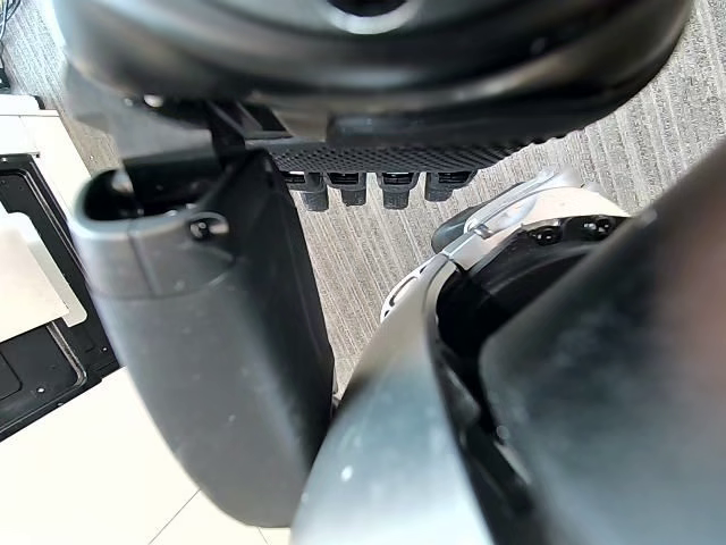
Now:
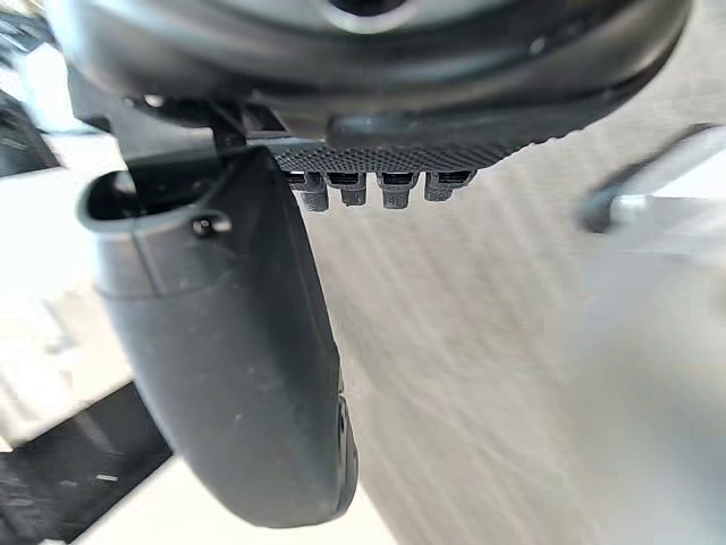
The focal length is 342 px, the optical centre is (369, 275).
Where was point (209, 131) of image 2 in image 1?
on the gripper
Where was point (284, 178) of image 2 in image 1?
on the gripper
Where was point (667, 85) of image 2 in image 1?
hidden
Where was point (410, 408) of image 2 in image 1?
hidden
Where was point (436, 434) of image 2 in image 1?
hidden
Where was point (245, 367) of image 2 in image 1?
on the gripper
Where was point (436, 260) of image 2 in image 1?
[325, 253]
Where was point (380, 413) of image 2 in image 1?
hidden
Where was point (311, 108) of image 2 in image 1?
on the gripper
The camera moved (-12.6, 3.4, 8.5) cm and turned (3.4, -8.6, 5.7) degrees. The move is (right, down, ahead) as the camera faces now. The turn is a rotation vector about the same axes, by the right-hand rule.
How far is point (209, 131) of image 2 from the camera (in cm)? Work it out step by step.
In image 1: it moves with the camera, so can't triangulate
Depth ~ 4.8 cm
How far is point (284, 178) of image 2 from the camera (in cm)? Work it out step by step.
In image 1: it moves with the camera, so can't triangulate
Depth ~ 6.2 cm
